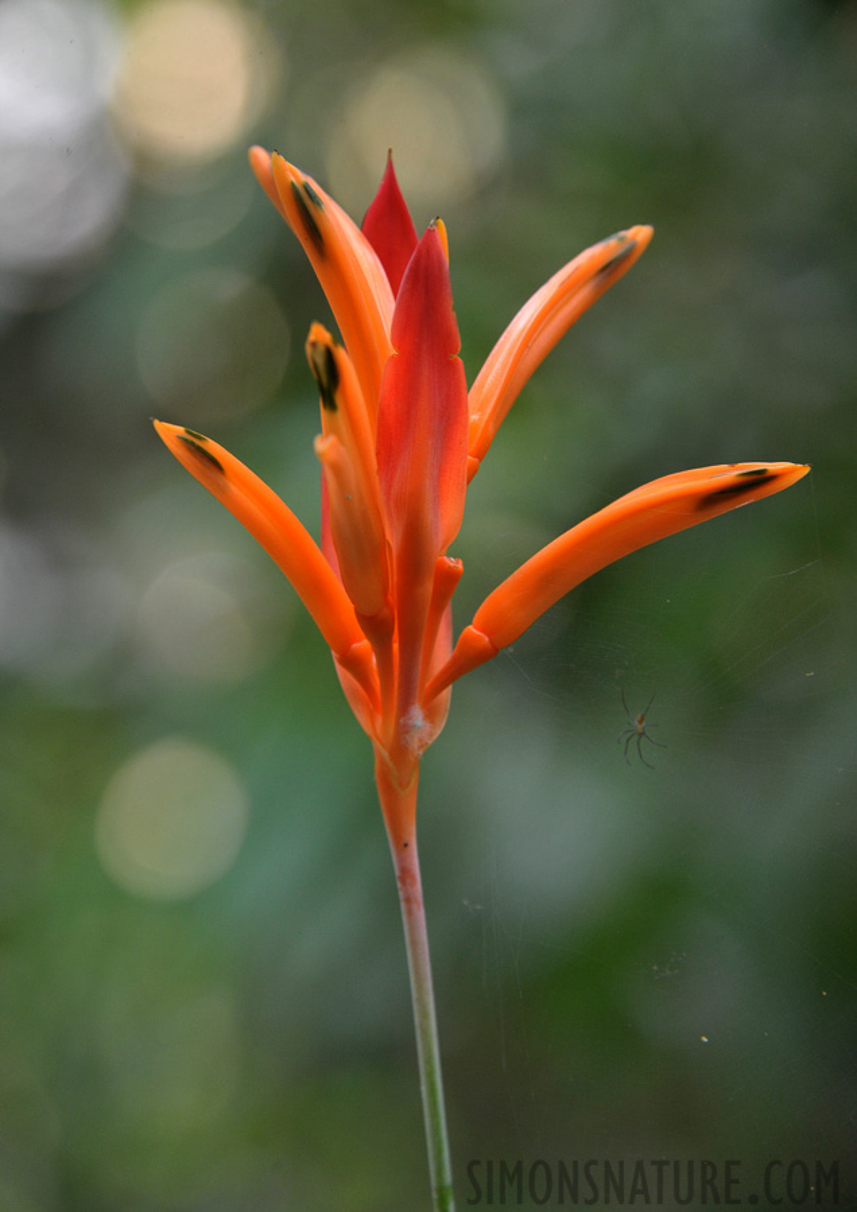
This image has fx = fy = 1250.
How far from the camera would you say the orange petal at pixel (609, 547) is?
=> Approx. 15.6 centimetres.
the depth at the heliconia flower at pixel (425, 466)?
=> Approx. 15.0 centimetres.
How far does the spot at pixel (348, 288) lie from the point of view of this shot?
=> Approx. 15.9 centimetres.
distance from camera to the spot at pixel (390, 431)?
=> Approx. 14.9 centimetres.
